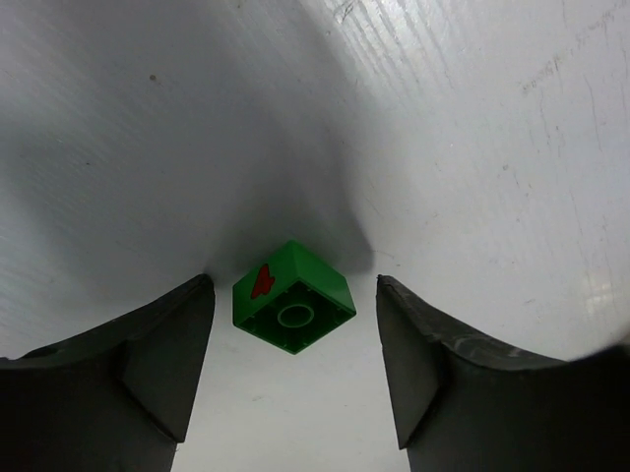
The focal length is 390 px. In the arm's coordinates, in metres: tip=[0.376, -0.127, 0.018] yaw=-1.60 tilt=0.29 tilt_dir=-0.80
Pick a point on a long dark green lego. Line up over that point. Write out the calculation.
Long dark green lego: pixel (293, 299)
Going straight down, the gripper lands at: (293, 283)
Offset right in the image ≈ -0.002 m
Offset up in the image ≈ 0.007 m, ignoring height (the point only appears below the landing spot because of the viewpoint)
Image right, in the arm's axes = (cos(yaw), sin(yaw)) = (cos(-1.60), sin(-1.60)) = (-0.029, -1.000)
Image up, in the arm's axes = (-sin(yaw), cos(yaw)) = (1.000, -0.029)
Move = offset right × image right + offset up × image up = -0.002 × (-0.029, -1.000) + 0.007 × (1.000, -0.029) = (0.007, 0.002) m
New position = tip + move = (0.376, -0.127) + (0.007, 0.002) = (0.383, -0.125) m
Distance to move = √(0.007² + 0.002²) = 0.007 m
Lined up before moving (within 0.02 m)? 0.007 < 0.02, so yes
